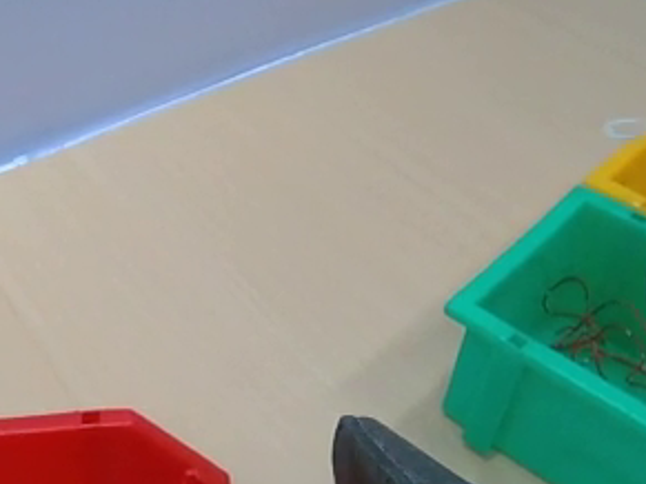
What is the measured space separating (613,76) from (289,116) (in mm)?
247

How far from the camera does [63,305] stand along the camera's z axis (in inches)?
18.94

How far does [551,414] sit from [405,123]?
11.68 inches

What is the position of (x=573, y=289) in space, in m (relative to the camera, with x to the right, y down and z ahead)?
(0.130, 0.027, 0.484)

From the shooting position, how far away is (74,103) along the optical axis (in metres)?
0.592

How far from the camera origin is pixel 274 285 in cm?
50.7

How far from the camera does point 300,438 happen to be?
428mm

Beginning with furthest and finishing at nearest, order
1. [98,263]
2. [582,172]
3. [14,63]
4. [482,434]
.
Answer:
[582,172]
[14,63]
[98,263]
[482,434]

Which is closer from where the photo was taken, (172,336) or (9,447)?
(9,447)

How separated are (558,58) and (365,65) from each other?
0.486 feet

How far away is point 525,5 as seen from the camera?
77.6 cm

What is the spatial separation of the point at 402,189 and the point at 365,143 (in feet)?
0.178

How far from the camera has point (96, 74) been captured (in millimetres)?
591

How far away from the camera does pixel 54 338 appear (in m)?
0.463

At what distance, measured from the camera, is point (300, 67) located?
2.254ft

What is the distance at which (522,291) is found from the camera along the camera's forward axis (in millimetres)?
450

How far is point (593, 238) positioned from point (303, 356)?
0.517 ft

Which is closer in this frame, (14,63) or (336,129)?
(14,63)

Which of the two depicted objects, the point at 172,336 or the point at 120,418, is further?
the point at 172,336

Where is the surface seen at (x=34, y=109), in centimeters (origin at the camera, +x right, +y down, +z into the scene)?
(-19.4, -8.9, 57.3)

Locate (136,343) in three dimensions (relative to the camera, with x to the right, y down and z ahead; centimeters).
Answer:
(-10.2, 5.5, 46.5)

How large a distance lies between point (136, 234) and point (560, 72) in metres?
0.354

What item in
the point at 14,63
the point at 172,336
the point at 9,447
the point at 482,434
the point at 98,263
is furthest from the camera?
the point at 14,63
